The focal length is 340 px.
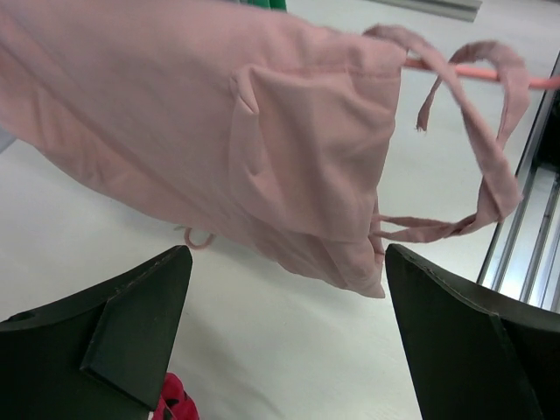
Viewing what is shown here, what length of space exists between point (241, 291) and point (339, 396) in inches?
6.07

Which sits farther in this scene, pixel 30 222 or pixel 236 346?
pixel 30 222

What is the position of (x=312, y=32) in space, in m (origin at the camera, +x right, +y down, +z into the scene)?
(0.012, -0.073, 0.139)

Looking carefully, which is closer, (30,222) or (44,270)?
(44,270)

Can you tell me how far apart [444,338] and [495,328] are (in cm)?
2.7

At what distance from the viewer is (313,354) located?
0.36 m

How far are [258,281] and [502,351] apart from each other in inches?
13.89

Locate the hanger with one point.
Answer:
(464,72)

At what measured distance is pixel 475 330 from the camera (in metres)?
0.08

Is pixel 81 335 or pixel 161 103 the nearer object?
pixel 81 335

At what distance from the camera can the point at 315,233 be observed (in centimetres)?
17.9

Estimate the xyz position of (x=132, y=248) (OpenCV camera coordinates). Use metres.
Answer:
(-0.198, 0.049, 0.442)

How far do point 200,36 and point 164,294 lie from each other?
111 mm

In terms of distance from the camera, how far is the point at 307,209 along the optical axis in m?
0.17

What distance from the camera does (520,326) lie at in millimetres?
66

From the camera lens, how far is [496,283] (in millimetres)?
382

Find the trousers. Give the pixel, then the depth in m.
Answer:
[220, 131], 0.171 m

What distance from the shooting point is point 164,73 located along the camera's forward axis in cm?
16.4

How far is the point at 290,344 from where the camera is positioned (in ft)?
1.22
